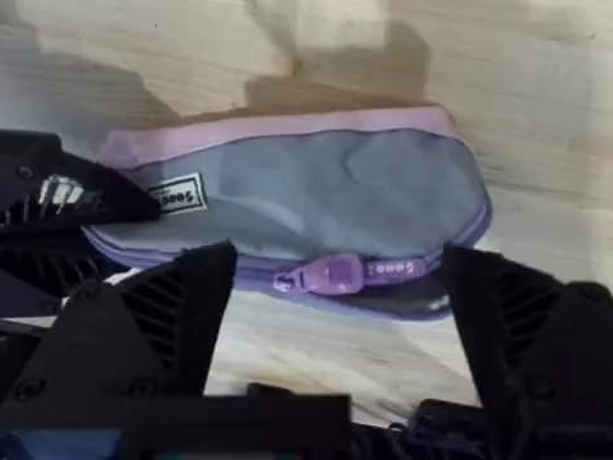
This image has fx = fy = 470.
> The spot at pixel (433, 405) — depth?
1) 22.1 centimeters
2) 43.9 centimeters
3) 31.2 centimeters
2
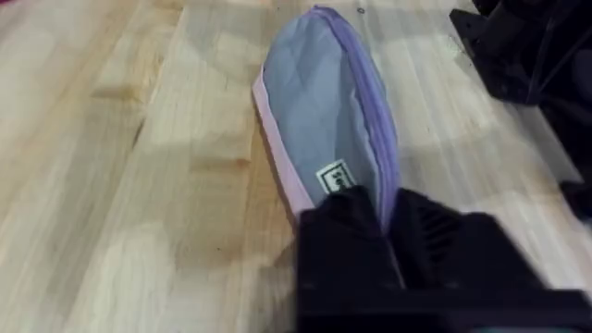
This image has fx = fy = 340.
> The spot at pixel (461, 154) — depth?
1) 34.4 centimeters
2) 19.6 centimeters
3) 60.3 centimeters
1
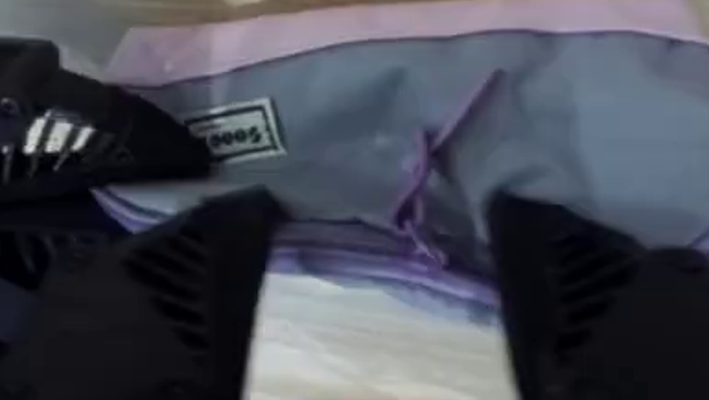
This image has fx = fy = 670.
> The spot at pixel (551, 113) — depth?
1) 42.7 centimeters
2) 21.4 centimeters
2
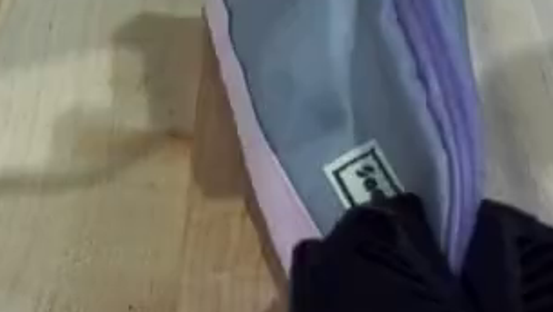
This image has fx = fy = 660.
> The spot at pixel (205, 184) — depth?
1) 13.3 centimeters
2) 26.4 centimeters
2
